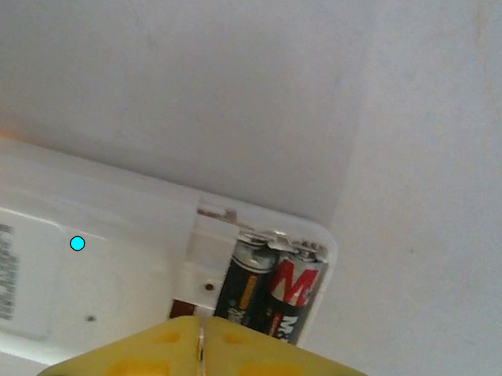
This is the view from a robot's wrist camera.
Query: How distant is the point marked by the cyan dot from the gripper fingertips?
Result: 36 mm
